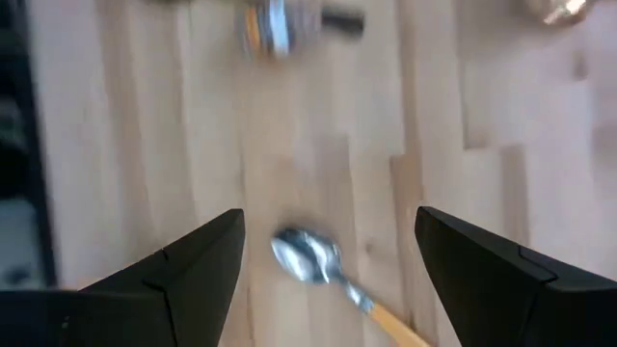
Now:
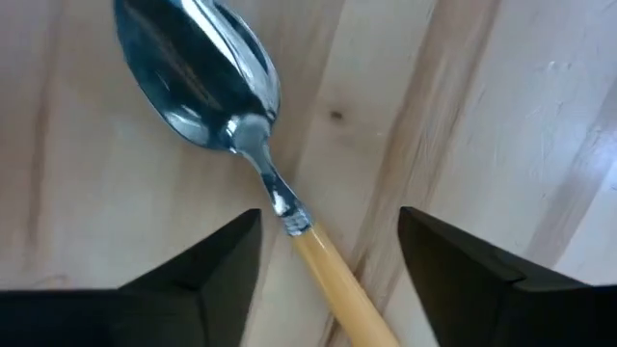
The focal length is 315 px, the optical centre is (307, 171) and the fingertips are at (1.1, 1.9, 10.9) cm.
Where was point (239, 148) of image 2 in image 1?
[329, 276]
